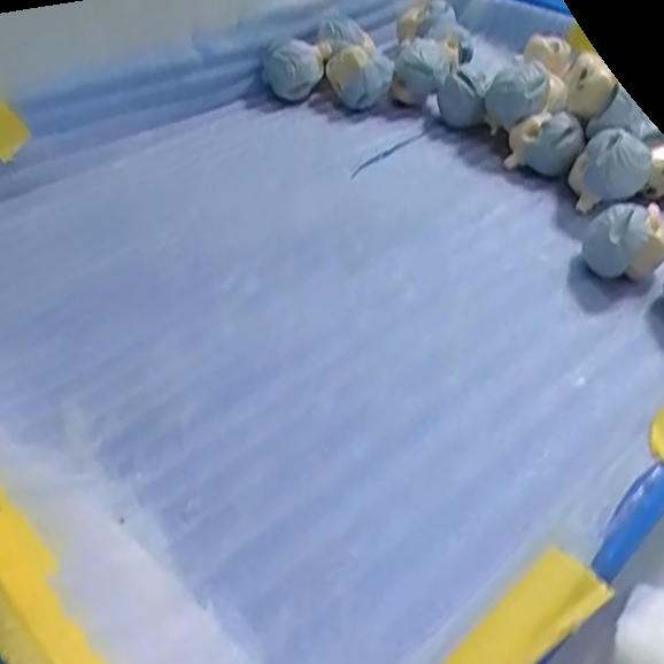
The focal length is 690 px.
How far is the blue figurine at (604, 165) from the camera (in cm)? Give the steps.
Edge pixels: (567, 180), (650, 152)
Physical span ≈ 3.2 cm
Apparent span = √((650 - 567)² + (180 - 152)²) = 88 px
Depth = focal length × physical span / apparent span = 690 × 3.2 / 88 = 25.1 cm
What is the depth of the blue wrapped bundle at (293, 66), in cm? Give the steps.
Edge pixels: (263, 70), (324, 70)
Physical span ≈ 2.6 cm
Apparent span = 324 - 263 = 61 px
Depth = focal length × physical span / apparent span = 690 × 2.6 / 61 = 29.4 cm
